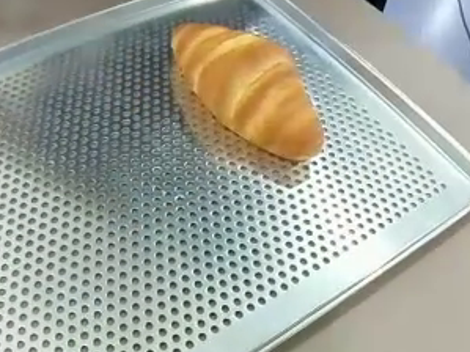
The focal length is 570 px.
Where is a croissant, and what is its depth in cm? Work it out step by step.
Location: (249, 85)
Edges: (217, 122), (284, 49)
Span in the image = sqrt((284 - 217)^2 + (122 - 49)^2) = 99 px
Physical span: about 6.7 cm
Distance from the camera = focal length * physical span / span in the image = 570 * 6.7 / 99 = 38.6 cm
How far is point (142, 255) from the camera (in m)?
0.326
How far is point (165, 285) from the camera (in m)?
0.317
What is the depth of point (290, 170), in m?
0.374
